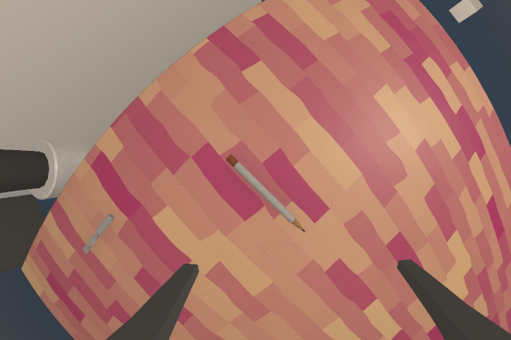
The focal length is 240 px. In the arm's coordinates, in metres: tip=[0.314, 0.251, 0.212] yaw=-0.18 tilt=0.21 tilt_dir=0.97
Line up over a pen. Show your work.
Pen: pixel (263, 191)
Where the gripper would land: (271, 205)
Offset right in the image: about -0.008 m
Offset up in the image: about 0.019 m
Image right, in the arm's axes = (cos(yaw), sin(yaw)) = (cos(-0.18), sin(-0.18)) = (0.984, -0.179)
Image up, in the arm's axes = (-sin(yaw), cos(yaw)) = (0.179, 0.984)
Move = offset right * image right + offset up * image up = -0.008 * (0.984, -0.179) + 0.019 * (0.179, 0.984) = (-0.004, 0.020) m
New position = tip + move = (0.314, 0.251) + (-0.004, 0.020) = (0.310, 0.271) m
Distance to move = sqrt((-0.004)^2 + 0.020^2) = 0.02040 m
Lined up to begin with (within 0.02 m)? 0.02040 >= 0.02, so no
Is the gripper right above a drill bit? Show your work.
Drill bit: pixel (99, 232)
Where the gripper would land: (271, 205)
Offset right in the image: about -0.232 m
Offset up in the image: about -0.034 m
Image right, in the arm's axes = (cos(yaw), sin(yaw)) = (cos(-0.18), sin(-0.18)) = (0.984, -0.179)
Image up, in the arm's axes = (-sin(yaw), cos(yaw)) = (0.179, 0.984)
Move = offset right * image right + offset up * image up = -0.232 * (0.984, -0.179) + (-0.034) * (0.179, 0.984) = (-0.234, 0.008) m
New position = tip + move = (0.314, 0.251) + (-0.234, 0.008) = (0.080, 0.259) m
Distance to move = sqrt((-0.234)^2 + 0.008^2) = 0.234 m
Lined up (within 0.02 m)? 0.234 >= 0.02, so no
